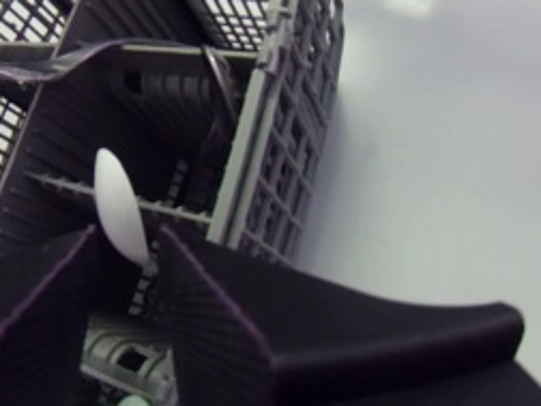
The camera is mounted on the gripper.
The metal fork near <41, 71> appears at a camera distance of 5.9 inches.
The camera sees the spot at <288, 106> at a depth of 6.3 inches.
Looking through the camera, the spot at <157, 71> is about 6.7 inches away.
